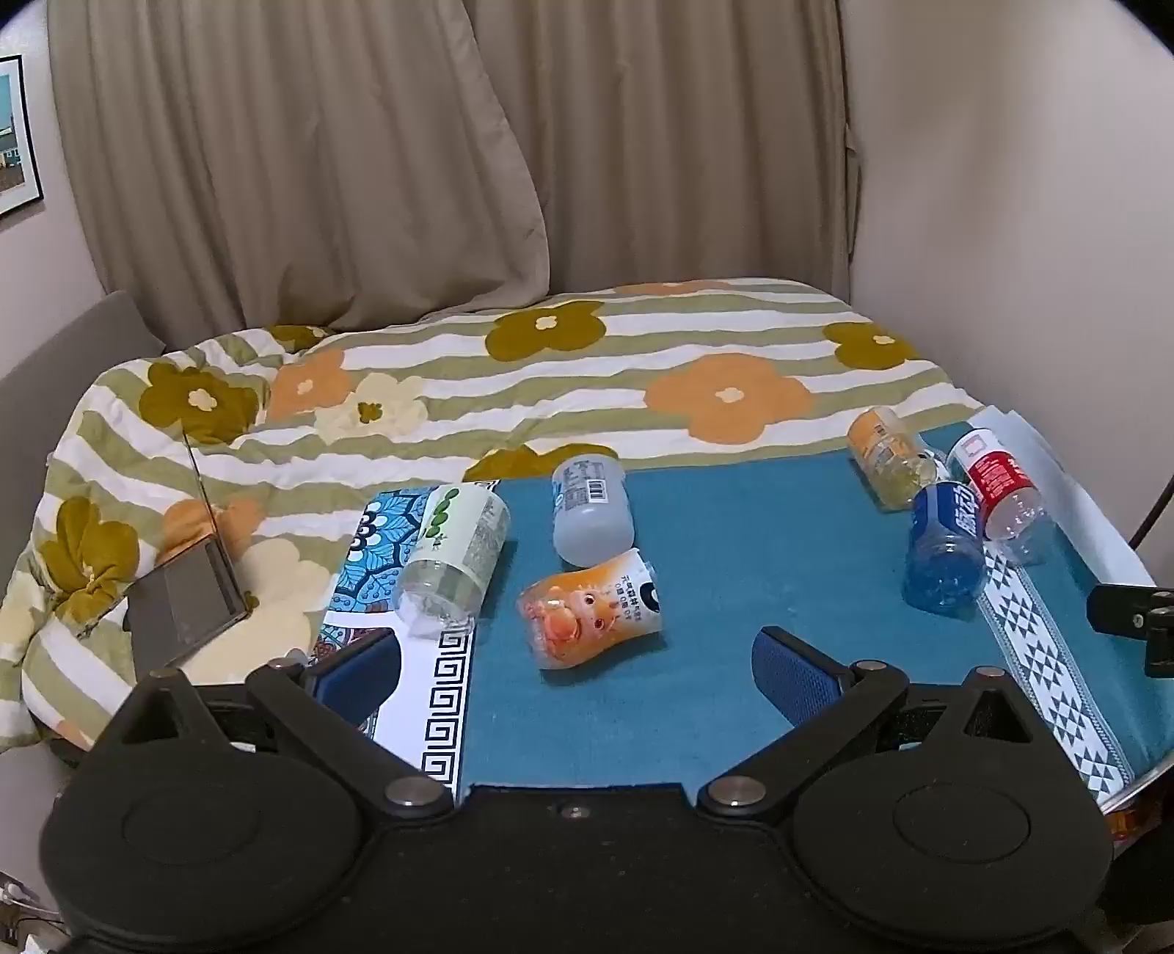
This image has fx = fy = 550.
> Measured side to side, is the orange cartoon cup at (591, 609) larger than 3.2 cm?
yes
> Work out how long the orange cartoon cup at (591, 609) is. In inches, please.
3.3 in end to end.
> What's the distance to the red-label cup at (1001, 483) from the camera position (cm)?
I'd estimate 36.1 cm.
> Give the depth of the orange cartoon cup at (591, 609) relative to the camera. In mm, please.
It's about 332 mm away.
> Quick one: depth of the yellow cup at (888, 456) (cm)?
Looks like 41.2 cm.
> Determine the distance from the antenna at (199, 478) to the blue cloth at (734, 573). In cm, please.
Estimated: 90.6 cm.
